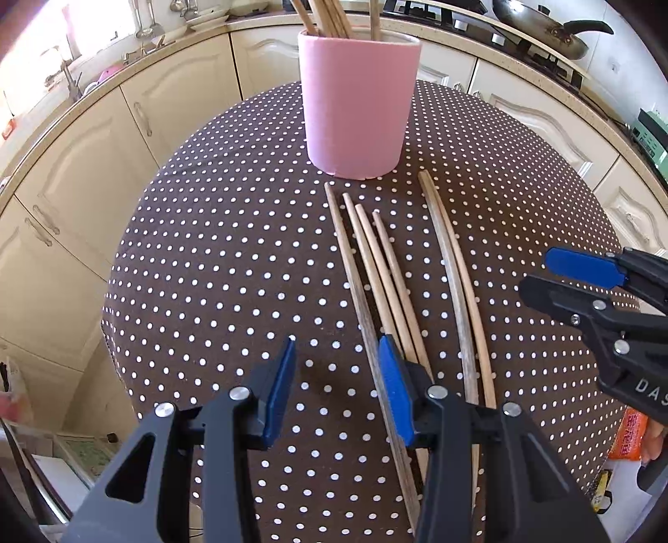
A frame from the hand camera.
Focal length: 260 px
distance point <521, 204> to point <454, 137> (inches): 4.1
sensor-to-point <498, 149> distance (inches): 9.0
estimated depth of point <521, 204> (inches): 7.4
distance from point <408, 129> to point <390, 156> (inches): 3.5
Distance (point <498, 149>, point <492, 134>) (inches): 1.5
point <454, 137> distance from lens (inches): 9.0
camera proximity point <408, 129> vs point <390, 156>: point <390, 156>
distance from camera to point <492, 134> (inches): 9.6
